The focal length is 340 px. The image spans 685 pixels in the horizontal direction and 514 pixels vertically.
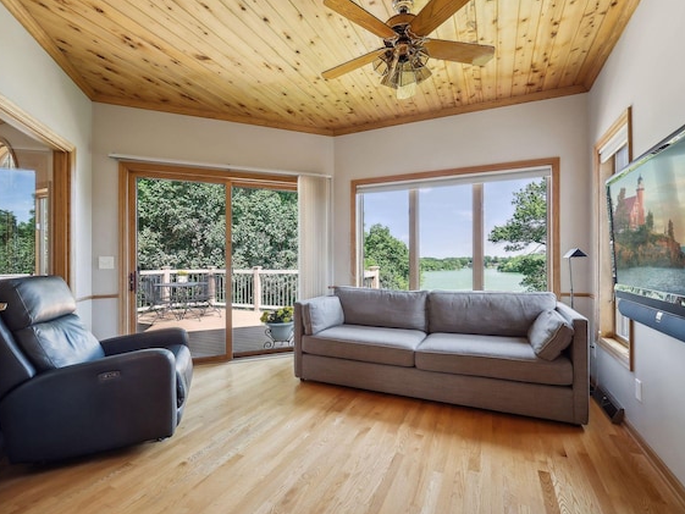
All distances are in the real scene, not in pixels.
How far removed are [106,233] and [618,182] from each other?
4161 millimetres

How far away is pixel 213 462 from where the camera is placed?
6.46 ft

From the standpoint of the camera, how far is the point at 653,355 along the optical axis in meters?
1.85

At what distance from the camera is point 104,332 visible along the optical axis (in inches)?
132

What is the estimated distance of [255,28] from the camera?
236cm

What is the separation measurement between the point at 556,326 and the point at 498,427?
0.79 meters

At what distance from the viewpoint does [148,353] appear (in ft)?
6.47

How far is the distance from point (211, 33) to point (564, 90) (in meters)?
3.03

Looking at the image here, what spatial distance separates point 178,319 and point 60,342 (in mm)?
1847

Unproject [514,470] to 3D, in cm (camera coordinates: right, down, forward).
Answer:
(93, 115, 181)

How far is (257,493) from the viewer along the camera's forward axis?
5.55 ft

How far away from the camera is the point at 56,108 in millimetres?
2768

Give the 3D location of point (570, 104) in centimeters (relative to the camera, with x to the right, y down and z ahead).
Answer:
(212, -141, 311)

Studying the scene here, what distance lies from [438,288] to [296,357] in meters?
1.68

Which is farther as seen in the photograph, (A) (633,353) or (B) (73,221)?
(B) (73,221)

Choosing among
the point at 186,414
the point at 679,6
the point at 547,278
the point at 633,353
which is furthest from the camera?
the point at 547,278

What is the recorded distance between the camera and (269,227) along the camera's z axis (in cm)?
418

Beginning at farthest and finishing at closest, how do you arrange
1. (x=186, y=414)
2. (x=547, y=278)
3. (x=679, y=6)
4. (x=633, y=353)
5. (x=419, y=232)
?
1. (x=419, y=232)
2. (x=547, y=278)
3. (x=186, y=414)
4. (x=633, y=353)
5. (x=679, y=6)

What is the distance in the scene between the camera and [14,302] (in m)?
1.93

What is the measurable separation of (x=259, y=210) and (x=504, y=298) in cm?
282

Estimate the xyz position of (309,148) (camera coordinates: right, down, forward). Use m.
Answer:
(-0.39, -1.31, 4.16)

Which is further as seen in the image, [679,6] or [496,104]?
[496,104]

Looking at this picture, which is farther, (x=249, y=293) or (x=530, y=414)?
(x=249, y=293)
